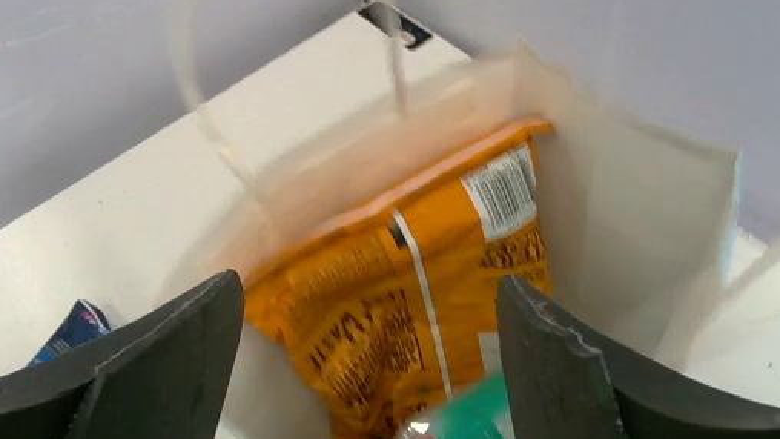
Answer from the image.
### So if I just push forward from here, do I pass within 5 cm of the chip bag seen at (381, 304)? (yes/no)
no

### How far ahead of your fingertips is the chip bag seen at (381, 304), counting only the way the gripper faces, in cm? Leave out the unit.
6.7

